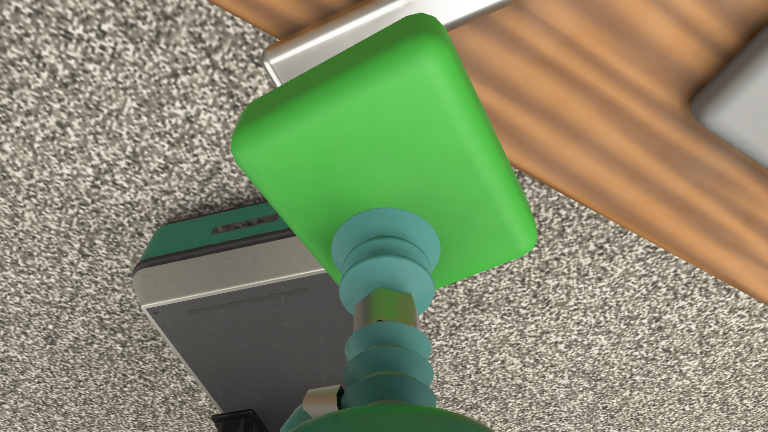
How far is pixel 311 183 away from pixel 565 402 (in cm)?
171.4

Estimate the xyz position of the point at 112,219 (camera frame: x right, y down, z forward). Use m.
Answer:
(-0.602, 0.008, 1.198)

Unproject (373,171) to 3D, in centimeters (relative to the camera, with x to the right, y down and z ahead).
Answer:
(-0.2, -0.9, 11.0)

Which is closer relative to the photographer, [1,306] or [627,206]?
[627,206]

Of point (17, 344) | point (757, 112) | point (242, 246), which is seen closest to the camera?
point (757, 112)

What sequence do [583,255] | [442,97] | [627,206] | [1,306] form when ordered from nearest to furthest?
[442,97], [627,206], [583,255], [1,306]

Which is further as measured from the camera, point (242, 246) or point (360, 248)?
point (242, 246)

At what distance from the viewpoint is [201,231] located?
3.544 ft

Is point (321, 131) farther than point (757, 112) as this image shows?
No

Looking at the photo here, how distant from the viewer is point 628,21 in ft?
0.78

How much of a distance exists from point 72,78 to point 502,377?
4.227 ft

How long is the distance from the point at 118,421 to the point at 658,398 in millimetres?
1644

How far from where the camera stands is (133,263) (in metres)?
1.28

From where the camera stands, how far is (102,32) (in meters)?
0.95

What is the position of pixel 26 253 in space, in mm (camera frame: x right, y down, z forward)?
(-830, 87, 1255)

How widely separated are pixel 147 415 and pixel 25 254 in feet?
2.16

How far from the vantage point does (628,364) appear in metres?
1.52

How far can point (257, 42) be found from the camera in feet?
3.16

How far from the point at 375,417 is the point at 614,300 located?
1437 millimetres

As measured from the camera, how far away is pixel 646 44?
0.795 ft

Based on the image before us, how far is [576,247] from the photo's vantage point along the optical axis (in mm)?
1260

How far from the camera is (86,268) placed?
1.28 meters

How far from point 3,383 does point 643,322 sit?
5.858 ft
